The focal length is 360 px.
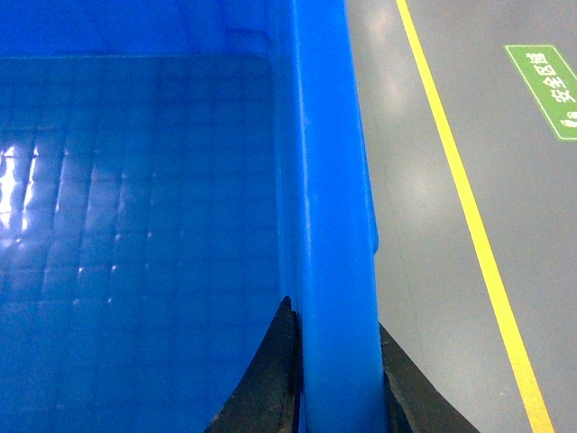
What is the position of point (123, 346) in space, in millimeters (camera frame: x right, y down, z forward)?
(-103, 75, 217)

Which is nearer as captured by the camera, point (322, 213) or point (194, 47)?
point (322, 213)

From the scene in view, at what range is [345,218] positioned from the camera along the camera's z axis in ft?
0.26

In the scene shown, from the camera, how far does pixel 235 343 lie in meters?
0.22

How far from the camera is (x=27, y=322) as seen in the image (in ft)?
0.72

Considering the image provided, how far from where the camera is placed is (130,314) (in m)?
0.22

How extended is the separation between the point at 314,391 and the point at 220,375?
162 mm

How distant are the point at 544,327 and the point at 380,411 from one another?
1267 mm

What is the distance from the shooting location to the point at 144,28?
25.6cm

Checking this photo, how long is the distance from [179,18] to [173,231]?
5.88 inches

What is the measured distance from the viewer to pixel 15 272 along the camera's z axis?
228mm

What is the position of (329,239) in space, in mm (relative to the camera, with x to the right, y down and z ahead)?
(7, 4, 78)

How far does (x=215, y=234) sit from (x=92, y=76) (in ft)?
0.53

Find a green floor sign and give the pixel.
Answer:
(550, 86)

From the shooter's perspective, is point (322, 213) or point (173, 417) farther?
point (173, 417)

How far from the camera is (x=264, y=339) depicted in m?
0.08

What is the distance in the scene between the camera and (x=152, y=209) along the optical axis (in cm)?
24.4

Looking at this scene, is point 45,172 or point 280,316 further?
point 45,172
